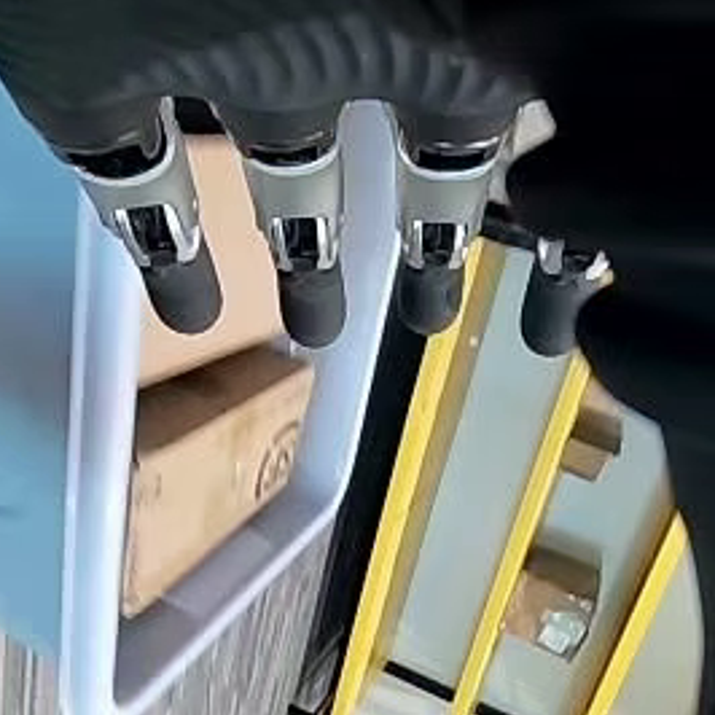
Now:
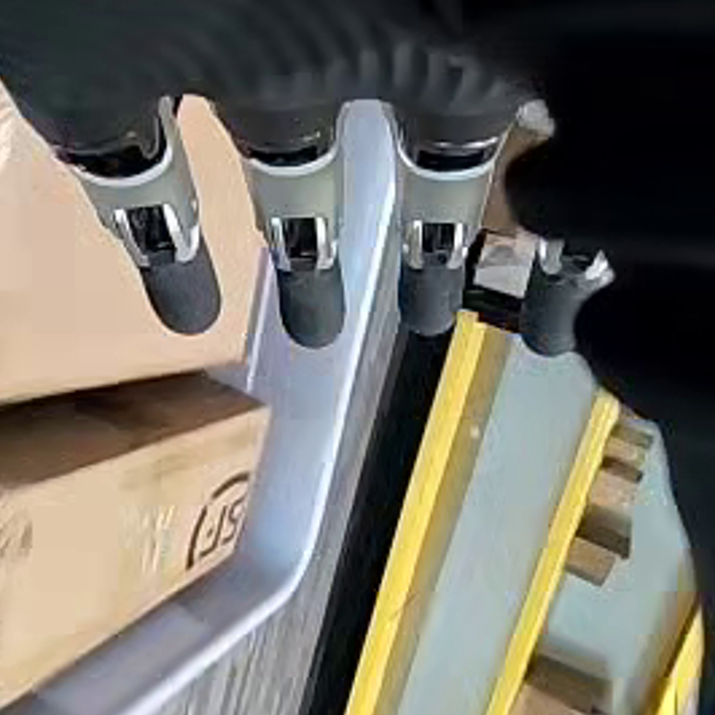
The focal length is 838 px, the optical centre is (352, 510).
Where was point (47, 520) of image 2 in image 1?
[167, 472]
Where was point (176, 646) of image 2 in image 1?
[252, 559]
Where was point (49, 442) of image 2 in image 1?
[161, 411]
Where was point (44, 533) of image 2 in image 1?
[166, 482]
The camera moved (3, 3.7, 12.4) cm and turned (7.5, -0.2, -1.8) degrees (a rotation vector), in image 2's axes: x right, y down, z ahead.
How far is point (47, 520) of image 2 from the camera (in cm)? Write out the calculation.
Same point in image 1: (167, 472)
Lens distortion: small
Without the rotation = (167, 472) rotated by (-7.5, 0.2, 1.8) degrees = (169, 576)
Disparity in x = 169 - 47 = 122 px
Pixels from centre = 169 - 352 = -183 px
Depth = (focal length × move right - pixels from centre × move ahead) / disparity = (838 × 3 - (-183) × 12.4) / 122 = (2514 - (-2269.2)) / 122 = 4783.2 / 122 = 39.2 cm
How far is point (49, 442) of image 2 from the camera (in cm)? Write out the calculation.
Same point in image 1: (161, 411)
Lens distortion: small
Without the rotation = (161, 411) rotated by (-7.5, 0.2, 1.8) degrees = (167, 515)
Disparity in x = 167 - 49 = 118 px
Pixels from centre = 167 - 352 = -185 px
Depth = (focal length × move right - pixels from centre × move ahead) / disparity = (838 × 3 - (-185) × 12.4) / 118 = (2514 - (-2294)) / 118 = 4808 / 118 = 40.7 cm
